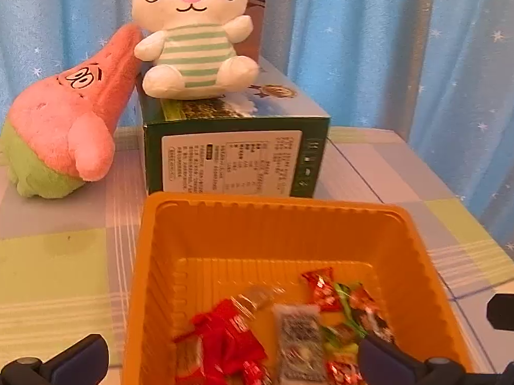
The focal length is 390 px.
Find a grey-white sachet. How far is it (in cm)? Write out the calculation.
Location: (298, 349)
Edge pixels: (278, 351), (323, 348)
Span in pixels = sqrt((323 - 278)**2 + (351 - 348)**2) = 45 px
Actual span ~ 3.8 cm
Depth = focal length * actual span / span in pixels = 390 * 3.8 / 45 = 32.9 cm
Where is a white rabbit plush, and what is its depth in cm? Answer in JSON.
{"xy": [193, 33], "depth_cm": 33.9}
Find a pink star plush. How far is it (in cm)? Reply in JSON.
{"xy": [69, 124], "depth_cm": 39.5}
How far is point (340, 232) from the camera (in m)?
0.391
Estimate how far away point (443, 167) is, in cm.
80.6
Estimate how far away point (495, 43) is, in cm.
57.4
